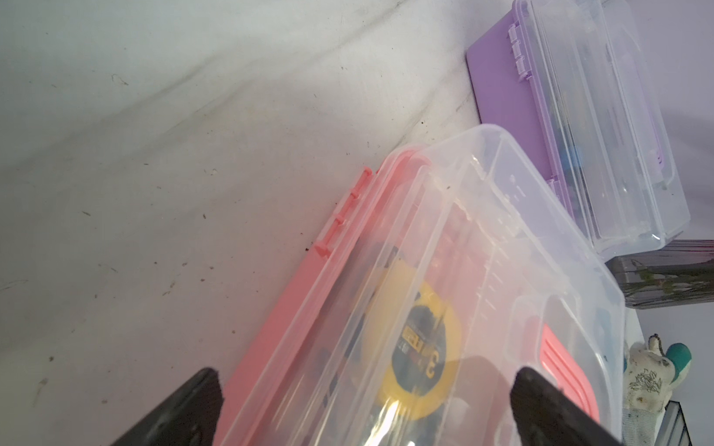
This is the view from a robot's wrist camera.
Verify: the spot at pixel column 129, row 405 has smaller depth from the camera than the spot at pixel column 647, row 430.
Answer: yes
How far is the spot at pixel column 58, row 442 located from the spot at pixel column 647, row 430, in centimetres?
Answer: 61.6 centimeters
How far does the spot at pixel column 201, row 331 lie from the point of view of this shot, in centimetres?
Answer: 16.2 centimeters
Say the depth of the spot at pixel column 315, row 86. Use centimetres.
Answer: 22.6 centimeters
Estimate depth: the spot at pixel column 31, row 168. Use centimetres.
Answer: 13.9 centimeters
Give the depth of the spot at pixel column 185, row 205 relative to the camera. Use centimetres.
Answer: 16.8 centimeters
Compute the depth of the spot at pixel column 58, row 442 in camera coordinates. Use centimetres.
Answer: 13.0 centimeters
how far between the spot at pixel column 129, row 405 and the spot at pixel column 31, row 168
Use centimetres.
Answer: 11.1 centimeters
